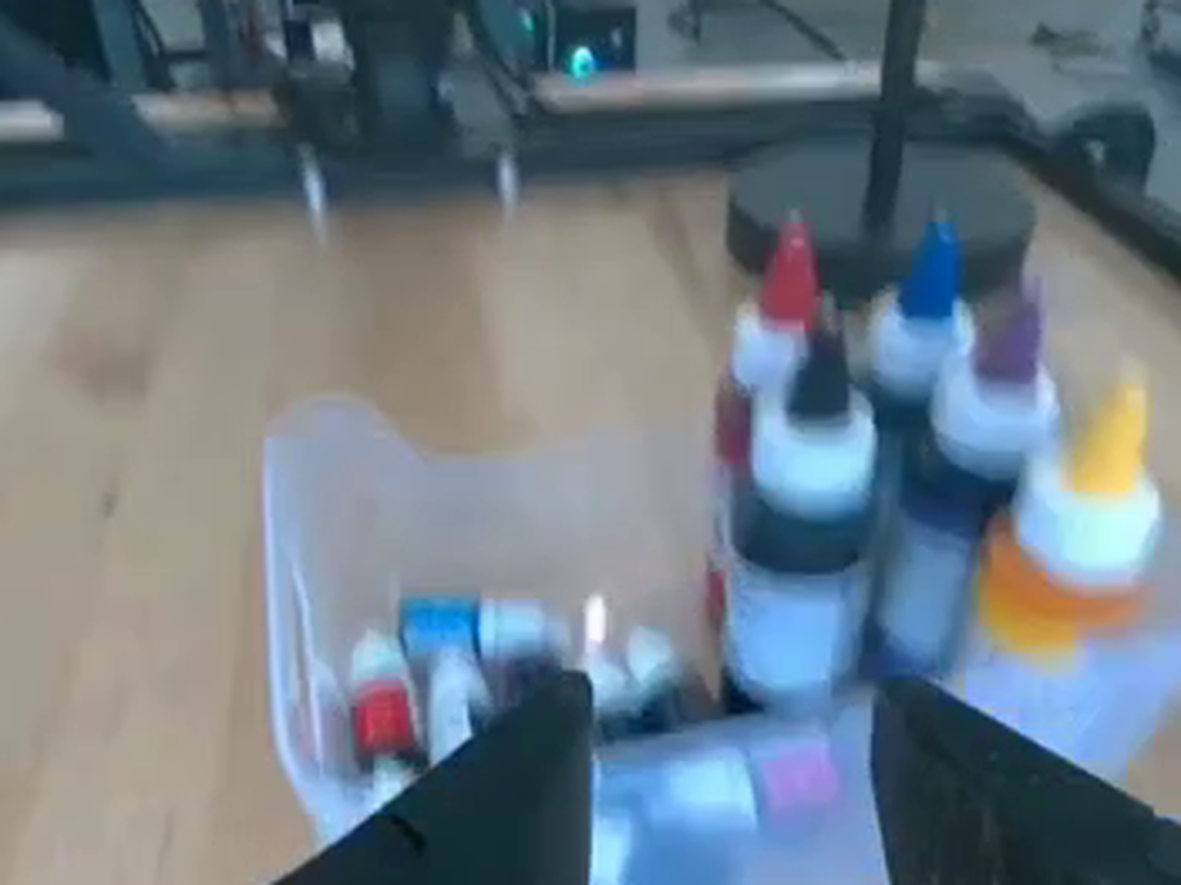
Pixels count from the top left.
A gripper closing on the small dark bottle at 802,506 needs an opening of about 32 mm.
From the viewpoint of this photo, the red-labelled bottle at 772,321 is 277 mm away.
